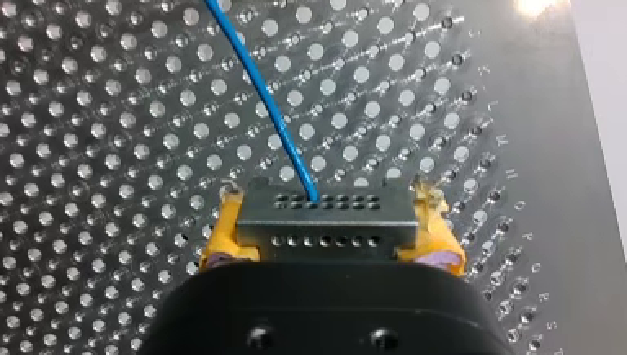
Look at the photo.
range to pixel <492, 13>:
25.6 centimetres
estimated depth of pixel <260, 130>:
28.9 centimetres
pixel <131, 167> distance from viewpoint:
30.5 centimetres
